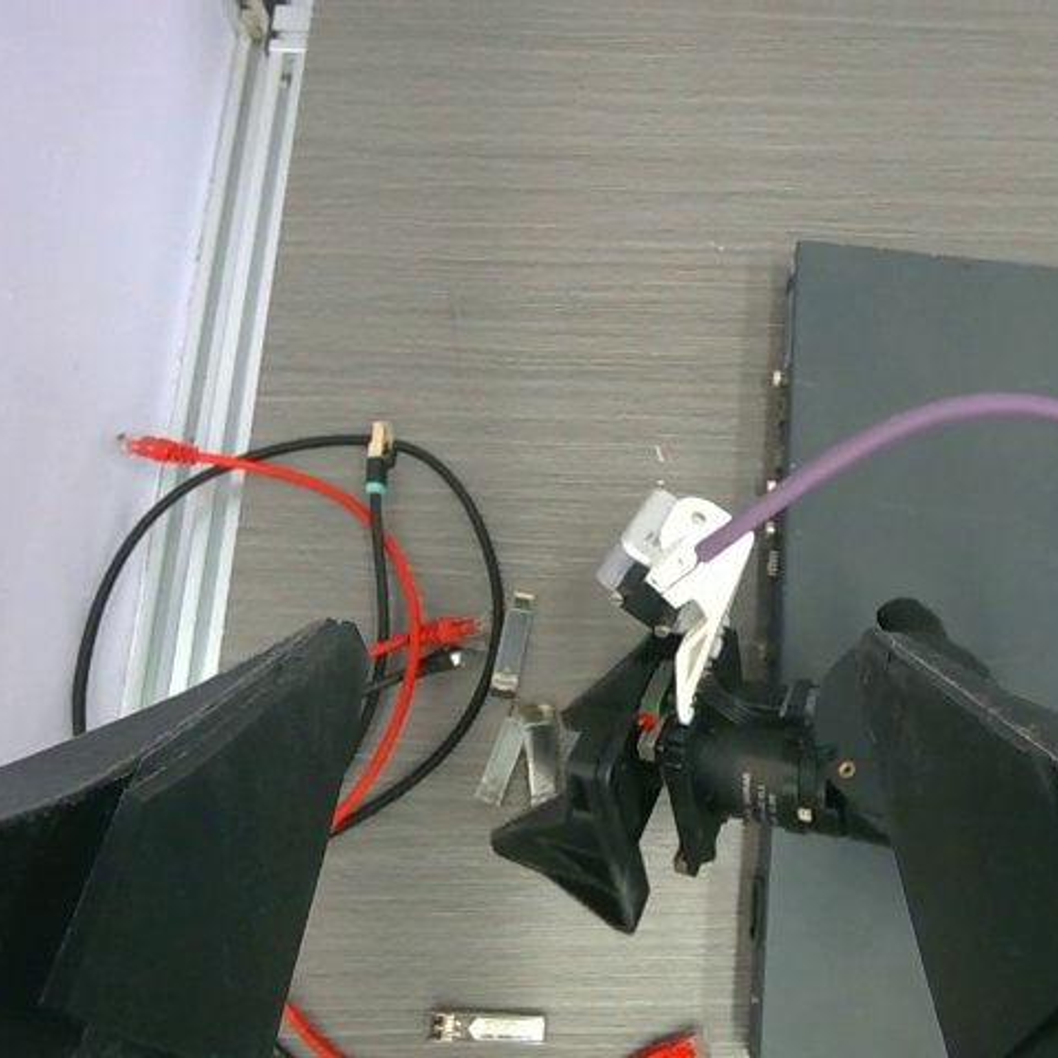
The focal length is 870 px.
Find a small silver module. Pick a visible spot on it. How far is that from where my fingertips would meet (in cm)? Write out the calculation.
Where the fingertips would meet: at (608, 640), depth ≈ 14.9 cm
Small silver module: at (452, 1026), depth ≈ 42.9 cm
Ahead = object depth − fingertip depth = 42.9 − 14.9 = 28.0 cm
Right of the fingertips ≈ -8.4 cm
Down from the fingertips ≈ 22.8 cm
Total distance = √(ahead² + right² + down²) = √(28.0² + (-8.4)² + 22.8²) = 37.1 cm
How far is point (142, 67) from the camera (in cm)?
49.0
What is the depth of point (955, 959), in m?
0.108
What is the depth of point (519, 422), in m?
0.518
